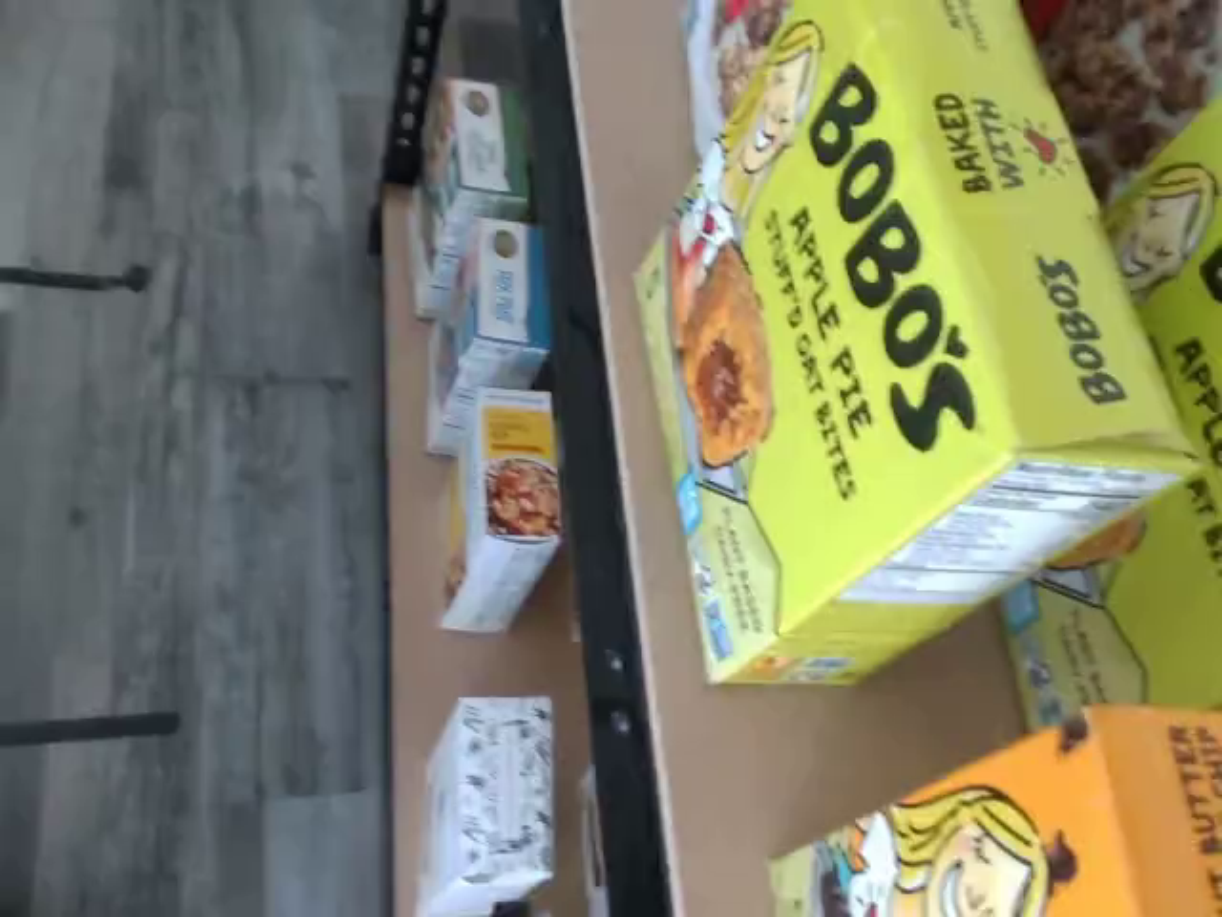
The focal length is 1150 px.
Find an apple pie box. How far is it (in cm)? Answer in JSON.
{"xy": [909, 390], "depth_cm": 25.3}
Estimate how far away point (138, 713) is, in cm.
98.8
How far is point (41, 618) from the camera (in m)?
1.005
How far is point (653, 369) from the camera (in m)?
0.386
